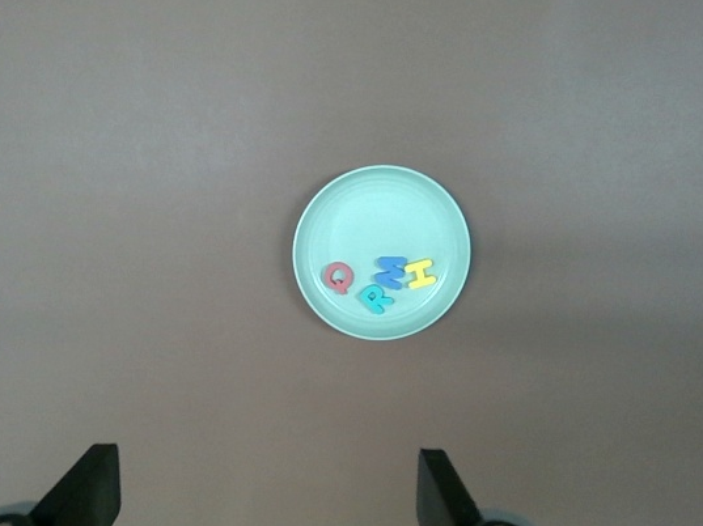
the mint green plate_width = 8in
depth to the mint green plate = 23in
